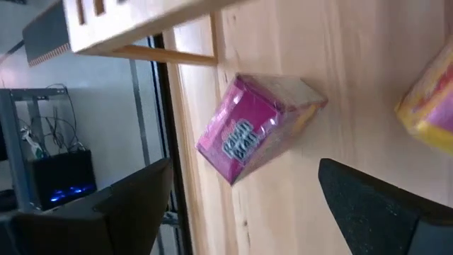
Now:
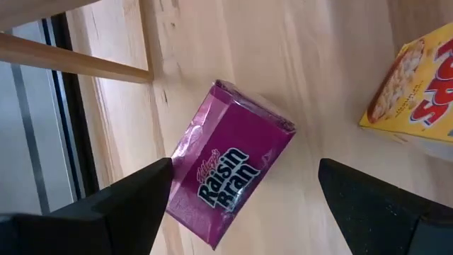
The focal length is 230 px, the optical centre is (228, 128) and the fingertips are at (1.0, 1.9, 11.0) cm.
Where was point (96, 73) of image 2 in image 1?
[178, 61]
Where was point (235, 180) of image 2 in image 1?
[244, 142]
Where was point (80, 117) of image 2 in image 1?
[166, 90]
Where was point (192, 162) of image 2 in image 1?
[219, 127]
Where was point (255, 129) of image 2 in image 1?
[257, 110]
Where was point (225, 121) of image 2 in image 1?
[241, 102]
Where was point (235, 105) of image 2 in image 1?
[246, 94]
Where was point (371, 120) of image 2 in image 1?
[399, 108]
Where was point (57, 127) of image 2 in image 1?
[153, 97]
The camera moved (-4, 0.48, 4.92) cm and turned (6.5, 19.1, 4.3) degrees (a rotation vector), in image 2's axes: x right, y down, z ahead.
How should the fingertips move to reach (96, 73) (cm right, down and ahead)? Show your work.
Match in image 1: (178, 61)
Lens distortion: small
With the camera's turn undone = (178, 61) rotated by (-6.5, -19.1, -4.3) degrees = (86, 89)
Disparity in y = 89 - 73 = 16 px
Pixels from centre = 89 - 128 = -39 px
Depth = (focal length * move down - pixels from centre * move ahead) / disparity = (230 * 0.48 - (-39) * 4.92) / 16 = (110.4 - (-191.88)) / 16 = 302.28 / 16 = 18.9 cm
Right of the camera = (x - centre x) * depth / focal length = (96 - 228) * 18.9 / 230 = -10.8 cm
Down from the camera = (y - centre y) * depth / focal length = (73 - 128) * 18.9 / 230 = -4.5 cm
From the fingertips = (right, down, depth) - fingertips = (-10.8, -4.5, 18.9) - (1.0, 1.9, 11.0) = (-11.8, -6.4, 7.9) cm
Between the fingers? no
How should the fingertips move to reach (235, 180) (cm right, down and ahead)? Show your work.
Match in image 1: (244, 142)
Lens distortion: small
With the camera's turn undone = (244, 142) rotated by (-6.5, -19.1, -4.3) degrees = (168, 171)
Disparity in x = 168 - 235 = -67 px
Pixels from centre = 168 - 228 = -60 px
Depth = (focal length * move right - pixels from centre * move ahead) / disparity = (230 * (-4) - (-60) * 4.92) / (-67) = (-920 - (-295.2)) / (-67) = -624.8 / (-67) = 9.3 cm
Right of the camera = (x - centre x) * depth / focal length = (235 - 228) * 9.3 / 230 = 0.3 cm
Down from the camera = (y - centre y) * depth / focal length = (180 - 128) * 9.3 / 230 = 2.1 cm
From the fingertips = (right, down, depth) - fingertips = (0.3, 2.1, 9.3) - (1.0, 1.9, 11.0) = (-0.7, 0.2, -1.7) cm
Between the fingers? yes
